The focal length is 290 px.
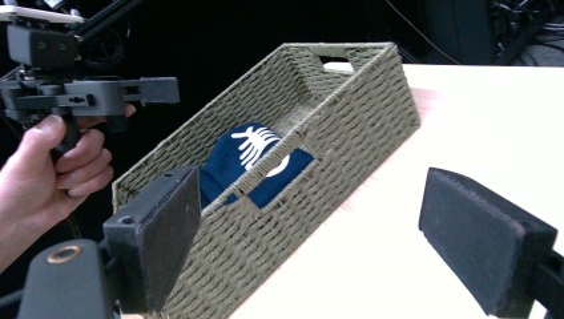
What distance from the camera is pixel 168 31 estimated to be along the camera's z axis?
98.8cm

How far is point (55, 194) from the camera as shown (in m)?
0.277

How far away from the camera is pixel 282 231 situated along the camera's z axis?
12.59 inches

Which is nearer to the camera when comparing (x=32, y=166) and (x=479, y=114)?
(x=32, y=166)

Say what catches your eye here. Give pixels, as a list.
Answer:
- navy cloth cap (249, 162)

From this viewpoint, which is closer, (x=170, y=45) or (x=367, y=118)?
(x=367, y=118)

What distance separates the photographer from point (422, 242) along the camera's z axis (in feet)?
0.887

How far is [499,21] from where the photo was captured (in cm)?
120.4

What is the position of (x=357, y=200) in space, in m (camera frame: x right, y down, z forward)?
(0.090, 0.049, 0.345)

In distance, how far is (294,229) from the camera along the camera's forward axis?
0.326 m

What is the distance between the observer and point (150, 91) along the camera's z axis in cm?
28.1

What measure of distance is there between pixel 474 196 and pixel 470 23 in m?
1.413

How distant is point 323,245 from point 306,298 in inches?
2.36

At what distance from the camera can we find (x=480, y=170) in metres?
0.291

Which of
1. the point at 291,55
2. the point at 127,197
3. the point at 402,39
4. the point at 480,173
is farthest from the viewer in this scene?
the point at 402,39

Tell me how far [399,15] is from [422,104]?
1158 millimetres

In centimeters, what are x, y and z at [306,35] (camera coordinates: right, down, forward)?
(10.9, -54.4, 126.3)

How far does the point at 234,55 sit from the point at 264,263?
3.206 ft
